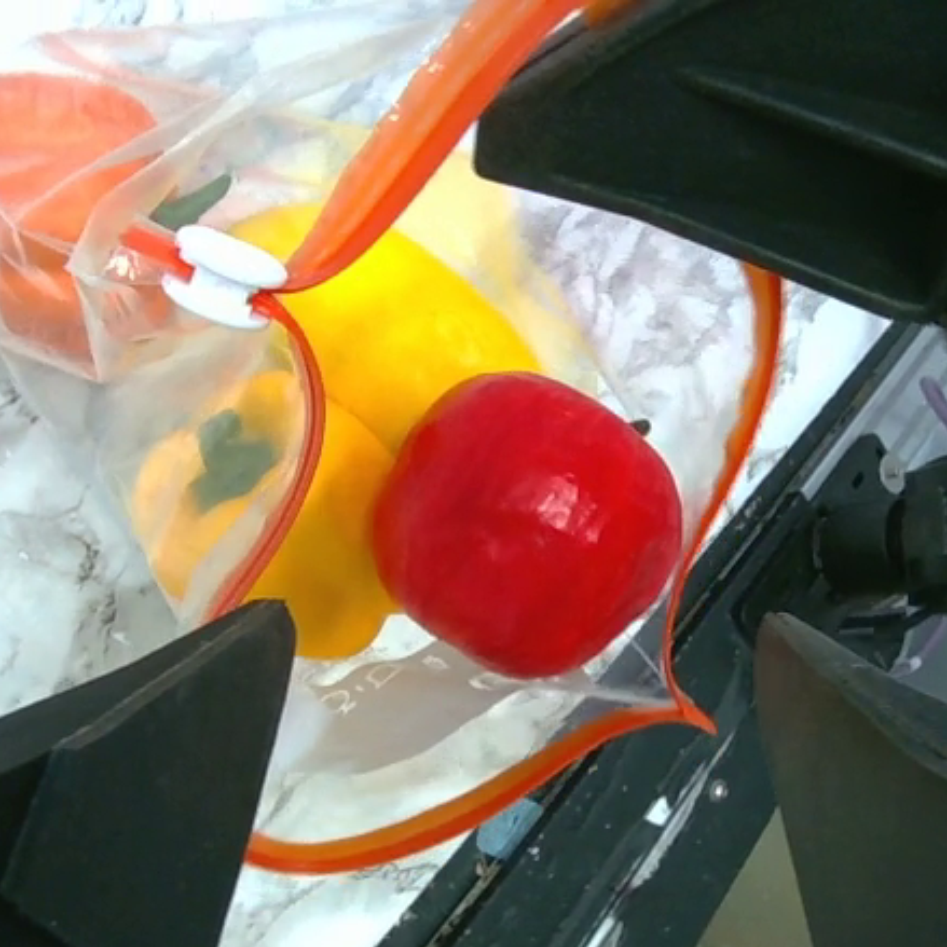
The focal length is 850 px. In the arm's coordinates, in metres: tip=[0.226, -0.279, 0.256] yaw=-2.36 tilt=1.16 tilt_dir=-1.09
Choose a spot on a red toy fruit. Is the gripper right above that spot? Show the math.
Red toy fruit: at (529, 508)
Spot straight below the gripper: (207, 665)
Offset right in the image: about 0.023 m
Offset up in the image: about 0.032 m
Image right, in the arm's axes = (cos(yaw), sin(yaw)) = (cos(-2.36), sin(-2.36)) = (-0.710, -0.704)
Image up, in the arm's axes = (-sin(yaw), cos(yaw)) = (0.704, -0.710)
Move = offset right * image right + offset up * image up = 0.023 * (-0.710, -0.704) + 0.032 * (0.704, -0.710) = (0.006, -0.039) m
Goal = tip + move = (0.226, -0.279) + (0.006, -0.039) = (0.232, -0.318) m
Distance to move = sqrt(0.006^2 + (-0.039)^2) = 0.039 m
Lined up (within 0.02 m)? 0.039 >= 0.02, so no
